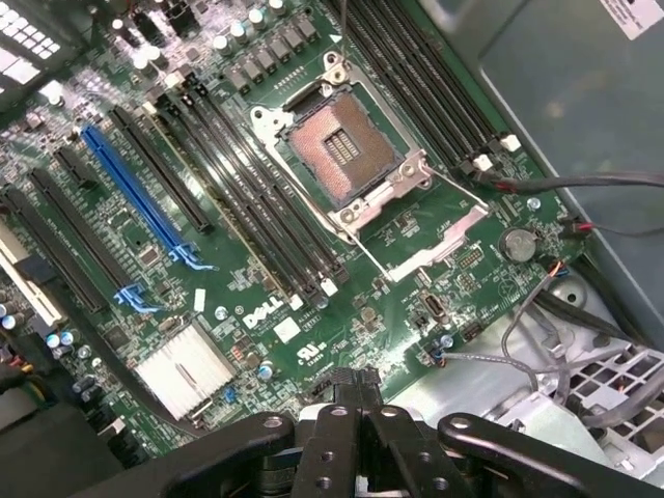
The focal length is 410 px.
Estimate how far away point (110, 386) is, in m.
0.252
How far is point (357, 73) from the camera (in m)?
0.249
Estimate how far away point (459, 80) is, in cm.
24.7
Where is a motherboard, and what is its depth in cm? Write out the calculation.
Pixel: (245, 213)
Edges: (52, 355), (453, 52)
Size in pixels = sqrt((453 - 52)^2 + (355 - 52)^2) = 503 px
True size ≈ 30.5 cm
Distance from the camera = focal length * true size / size in pixels = 410 * 30.5 / 503 = 24.9 cm
